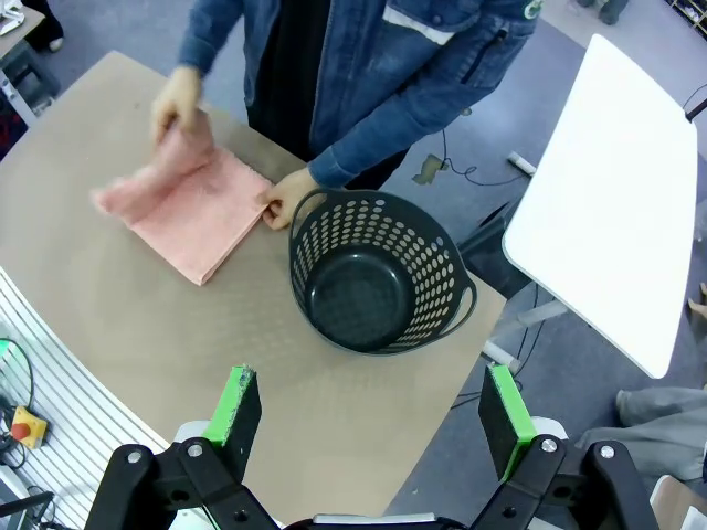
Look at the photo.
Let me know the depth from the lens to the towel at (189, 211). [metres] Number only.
0.710
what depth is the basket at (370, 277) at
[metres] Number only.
0.752
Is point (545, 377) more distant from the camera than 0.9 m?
yes
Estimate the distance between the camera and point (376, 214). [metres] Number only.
0.639
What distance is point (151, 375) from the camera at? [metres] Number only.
0.641
